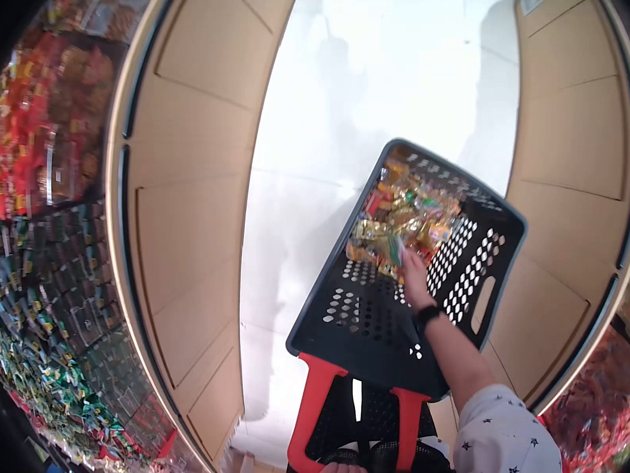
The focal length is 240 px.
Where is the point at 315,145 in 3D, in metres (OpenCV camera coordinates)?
(-0.003, -0.358, 0.912)

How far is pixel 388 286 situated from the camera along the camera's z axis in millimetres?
758

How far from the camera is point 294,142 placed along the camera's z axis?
0.93 m

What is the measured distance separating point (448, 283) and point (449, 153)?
0.54m

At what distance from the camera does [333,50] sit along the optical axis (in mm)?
795

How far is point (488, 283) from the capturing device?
44.6 cm

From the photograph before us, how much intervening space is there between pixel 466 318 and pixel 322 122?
837 millimetres

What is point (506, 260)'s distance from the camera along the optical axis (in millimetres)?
415

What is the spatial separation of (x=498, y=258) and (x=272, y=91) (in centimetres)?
101.8

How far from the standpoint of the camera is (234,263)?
42.39 inches

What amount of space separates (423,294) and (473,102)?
2.808ft

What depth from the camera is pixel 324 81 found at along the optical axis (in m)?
0.84

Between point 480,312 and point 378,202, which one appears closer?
point 480,312

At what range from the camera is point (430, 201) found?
715 mm

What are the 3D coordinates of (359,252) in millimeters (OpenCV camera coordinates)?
(155, 55, 845)

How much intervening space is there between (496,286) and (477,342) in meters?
0.13

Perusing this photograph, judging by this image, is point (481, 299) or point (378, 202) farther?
point (378, 202)

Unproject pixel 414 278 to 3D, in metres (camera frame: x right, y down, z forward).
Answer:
(0.211, 0.090, 0.481)

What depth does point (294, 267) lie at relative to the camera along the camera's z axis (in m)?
1.06

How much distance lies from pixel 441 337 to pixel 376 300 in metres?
0.30
